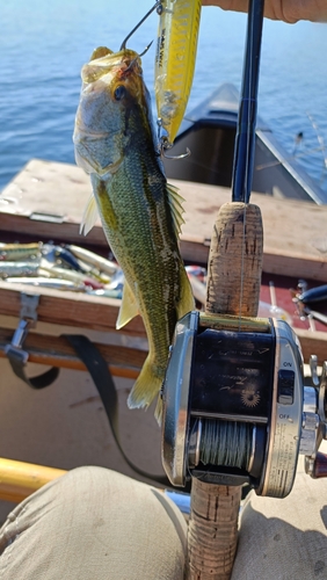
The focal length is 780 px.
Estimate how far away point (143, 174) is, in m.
0.551
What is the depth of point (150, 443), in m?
1.008
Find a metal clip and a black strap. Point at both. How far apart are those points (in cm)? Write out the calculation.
Metal clip: pixel (24, 324), depth ~ 84.5 cm
Black strap: pixel (107, 394), depth ~ 83.1 cm
Gap in the image plane ~ 11.7 cm
Depth gap = 84.5 - 83.1 = 1.4 cm
Total distance = sqrt(gap in the image plane**2 + depth gap**2) = sqrt(11.7**2 + 1.4**2) = 11.8 cm
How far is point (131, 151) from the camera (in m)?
0.557
